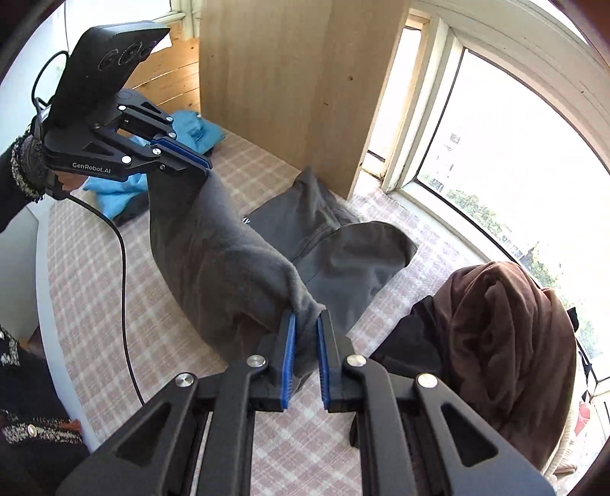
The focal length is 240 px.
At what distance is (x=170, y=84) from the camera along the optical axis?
1.412 feet

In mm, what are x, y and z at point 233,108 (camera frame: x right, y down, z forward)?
(-146, -293, 397)

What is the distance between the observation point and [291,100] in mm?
306

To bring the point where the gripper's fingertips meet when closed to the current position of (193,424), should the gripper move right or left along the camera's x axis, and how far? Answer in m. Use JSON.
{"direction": "left", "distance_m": 0.034}

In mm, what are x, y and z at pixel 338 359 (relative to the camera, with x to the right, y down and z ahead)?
(11, 36, 74)

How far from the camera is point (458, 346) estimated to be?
0.617ft

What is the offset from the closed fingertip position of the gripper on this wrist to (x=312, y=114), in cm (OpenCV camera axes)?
(0.9, -23.8, 17.1)

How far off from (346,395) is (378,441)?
0.019 meters

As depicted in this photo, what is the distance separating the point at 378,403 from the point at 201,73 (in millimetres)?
615

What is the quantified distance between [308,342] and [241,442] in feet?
0.230

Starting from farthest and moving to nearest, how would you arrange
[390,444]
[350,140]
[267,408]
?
[350,140], [267,408], [390,444]

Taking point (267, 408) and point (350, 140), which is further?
point (350, 140)

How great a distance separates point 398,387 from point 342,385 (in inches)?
0.70

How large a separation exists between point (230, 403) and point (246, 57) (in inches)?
17.98

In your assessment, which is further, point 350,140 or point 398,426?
point 350,140

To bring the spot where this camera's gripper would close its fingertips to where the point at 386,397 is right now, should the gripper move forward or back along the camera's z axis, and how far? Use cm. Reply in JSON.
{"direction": "back", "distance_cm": 7.7}

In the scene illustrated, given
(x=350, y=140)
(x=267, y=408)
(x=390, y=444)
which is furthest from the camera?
(x=350, y=140)

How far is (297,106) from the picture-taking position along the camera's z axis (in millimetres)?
307

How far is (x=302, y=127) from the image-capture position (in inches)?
12.80

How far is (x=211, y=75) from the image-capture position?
37.0cm

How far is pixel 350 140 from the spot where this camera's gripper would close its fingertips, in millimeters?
255

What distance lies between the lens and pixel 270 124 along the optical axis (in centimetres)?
36.2

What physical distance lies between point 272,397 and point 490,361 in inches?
9.03

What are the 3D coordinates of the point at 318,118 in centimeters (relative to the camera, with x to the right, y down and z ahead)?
(1.9, -19.4, 29.9)

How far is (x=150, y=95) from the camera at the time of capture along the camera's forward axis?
1.354ft

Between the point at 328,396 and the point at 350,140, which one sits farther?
the point at 350,140

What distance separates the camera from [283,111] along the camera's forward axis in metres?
0.328
